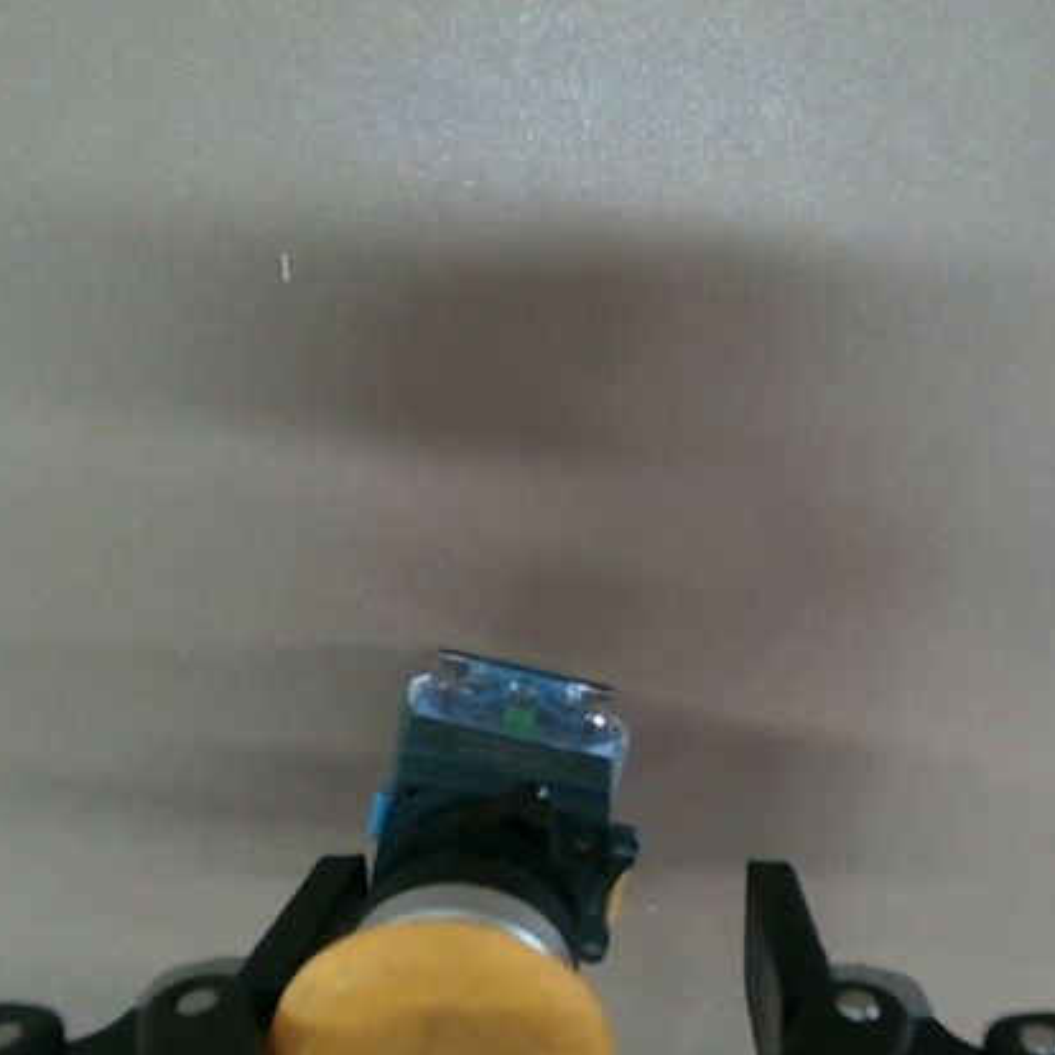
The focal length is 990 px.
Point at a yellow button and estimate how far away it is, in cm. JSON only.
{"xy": [426, 1038], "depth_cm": 10.5}
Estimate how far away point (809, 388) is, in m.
0.163
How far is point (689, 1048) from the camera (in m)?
0.205
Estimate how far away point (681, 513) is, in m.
0.169
